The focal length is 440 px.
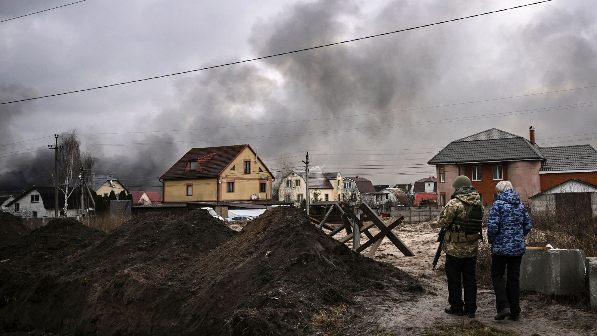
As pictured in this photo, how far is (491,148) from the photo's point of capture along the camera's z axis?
141 ft

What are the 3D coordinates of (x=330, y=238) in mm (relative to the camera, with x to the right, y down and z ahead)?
(676, 1465, 9312)

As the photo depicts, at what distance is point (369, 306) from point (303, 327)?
50.2 inches

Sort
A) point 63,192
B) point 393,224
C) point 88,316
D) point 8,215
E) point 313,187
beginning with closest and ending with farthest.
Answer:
point 88,316 → point 393,224 → point 8,215 → point 63,192 → point 313,187

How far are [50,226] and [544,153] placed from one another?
1714 inches

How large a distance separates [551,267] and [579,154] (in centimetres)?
4122

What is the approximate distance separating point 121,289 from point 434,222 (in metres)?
20.1

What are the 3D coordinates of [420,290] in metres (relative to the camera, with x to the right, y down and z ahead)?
(2.13, 2.14, 7.79)

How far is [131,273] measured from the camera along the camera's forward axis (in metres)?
9.14

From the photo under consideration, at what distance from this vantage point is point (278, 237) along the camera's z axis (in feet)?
28.4

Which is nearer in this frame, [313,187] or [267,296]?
[267,296]

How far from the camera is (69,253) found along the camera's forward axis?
13859 mm

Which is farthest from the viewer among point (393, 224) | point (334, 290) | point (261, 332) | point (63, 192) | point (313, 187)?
point (313, 187)

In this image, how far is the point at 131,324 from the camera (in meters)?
8.17

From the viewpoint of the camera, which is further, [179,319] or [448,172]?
[448,172]

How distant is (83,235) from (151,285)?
27.8 feet

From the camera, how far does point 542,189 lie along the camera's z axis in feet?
135

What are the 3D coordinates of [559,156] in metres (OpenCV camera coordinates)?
(24.83, -1.08, 42.38)

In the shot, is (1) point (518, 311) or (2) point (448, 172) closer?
(1) point (518, 311)

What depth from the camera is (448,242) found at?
6102 millimetres

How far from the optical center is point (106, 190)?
249 feet

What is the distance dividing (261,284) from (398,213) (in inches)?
1031

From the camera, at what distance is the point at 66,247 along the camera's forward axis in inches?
572
